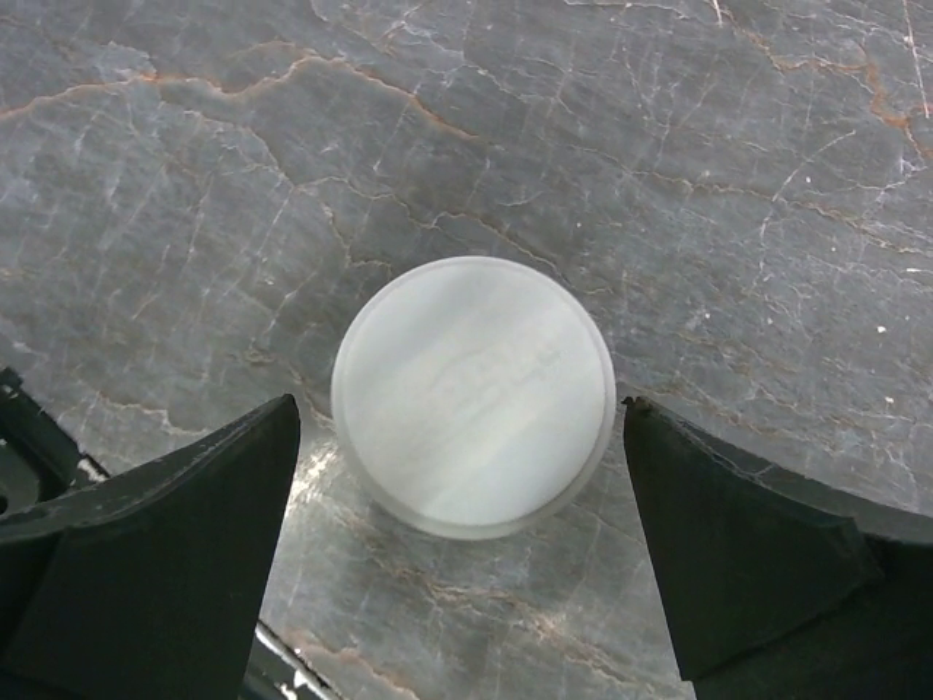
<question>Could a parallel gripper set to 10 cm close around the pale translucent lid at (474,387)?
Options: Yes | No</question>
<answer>Yes</answer>
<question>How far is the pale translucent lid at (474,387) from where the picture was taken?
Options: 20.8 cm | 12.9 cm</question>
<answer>12.9 cm</answer>
